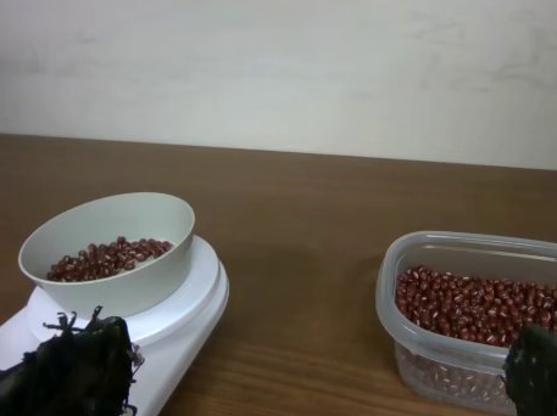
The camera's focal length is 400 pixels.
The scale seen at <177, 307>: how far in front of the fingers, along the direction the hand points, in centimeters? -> about 15.8 cm
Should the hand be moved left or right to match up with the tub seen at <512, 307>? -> right
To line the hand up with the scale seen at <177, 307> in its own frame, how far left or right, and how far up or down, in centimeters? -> left by 11.0 cm and down by 12.4 cm
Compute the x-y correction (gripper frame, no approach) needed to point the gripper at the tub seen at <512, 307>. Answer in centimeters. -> right by 13.1 cm and down by 11.6 cm
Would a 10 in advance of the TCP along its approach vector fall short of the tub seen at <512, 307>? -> no
